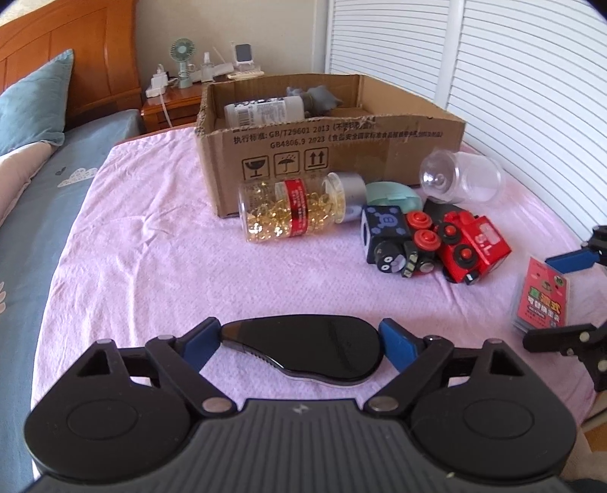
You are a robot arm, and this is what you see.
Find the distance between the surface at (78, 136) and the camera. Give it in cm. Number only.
63.5
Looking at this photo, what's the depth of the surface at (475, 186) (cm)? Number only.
23.2
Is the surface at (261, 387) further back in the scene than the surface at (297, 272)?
no
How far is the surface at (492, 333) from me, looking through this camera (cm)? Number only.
15.3
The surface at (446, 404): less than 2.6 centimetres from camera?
no
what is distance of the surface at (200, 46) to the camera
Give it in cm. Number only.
89.7
